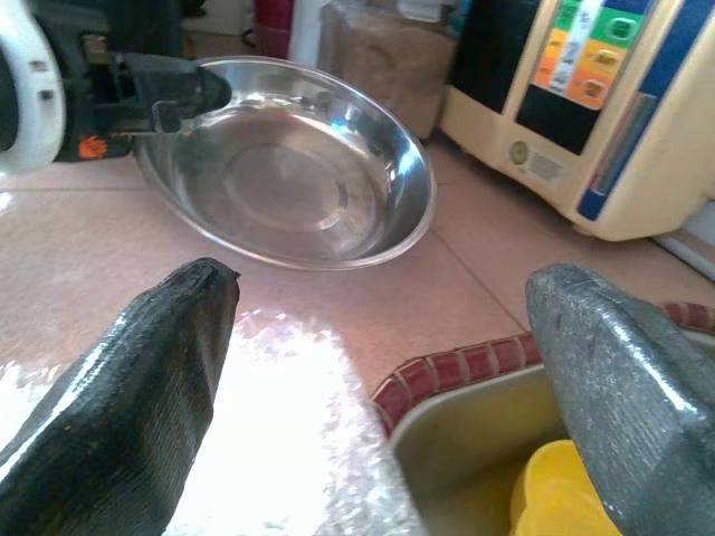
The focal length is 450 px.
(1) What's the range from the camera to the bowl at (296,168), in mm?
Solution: 316 mm.
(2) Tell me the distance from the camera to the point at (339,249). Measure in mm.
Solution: 286 mm.
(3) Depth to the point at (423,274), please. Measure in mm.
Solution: 292 mm.
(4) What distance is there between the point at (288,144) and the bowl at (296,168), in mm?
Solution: 21 mm.
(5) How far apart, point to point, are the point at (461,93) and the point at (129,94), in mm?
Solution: 321 mm.
